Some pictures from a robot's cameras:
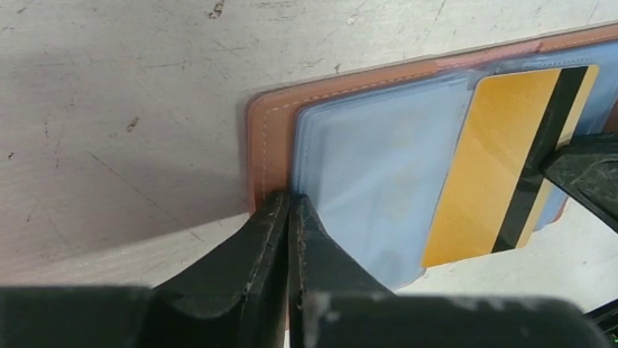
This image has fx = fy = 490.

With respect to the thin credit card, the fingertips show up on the left side of the frame.
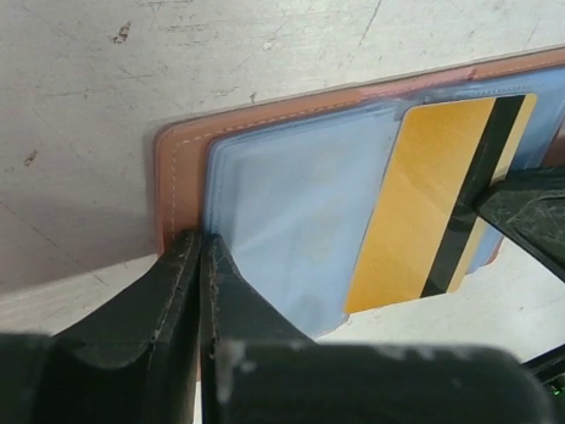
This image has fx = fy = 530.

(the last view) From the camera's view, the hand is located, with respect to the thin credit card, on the left.
